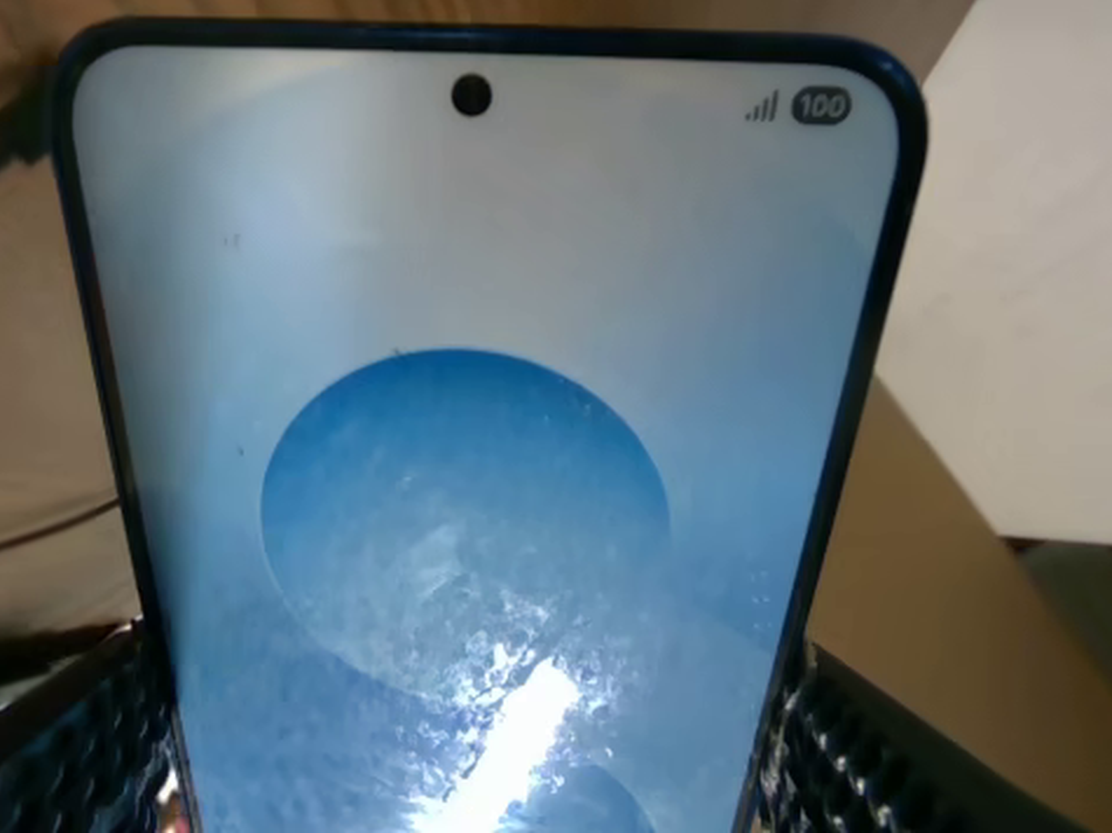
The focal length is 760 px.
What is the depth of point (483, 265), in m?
0.068
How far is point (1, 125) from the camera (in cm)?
16.8
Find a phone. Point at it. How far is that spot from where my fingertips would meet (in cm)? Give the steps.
Where the fingertips would meet: pixel (469, 681), depth ≈ 9.5 cm
Phone: pixel (488, 258), depth ≈ 6.8 cm
Forward = object depth − fingertip depth = 6.8 − 9.5 = -2.7 cm
Right of the fingertips ≈ 0.2 cm
Down from the fingertips ≈ -4.7 cm
Straight-line distance = √(forward² + right² + down²) = √((-2.7)² + 0.2² + (-4.7)²) = 5.4 cm
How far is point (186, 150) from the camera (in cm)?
6.5
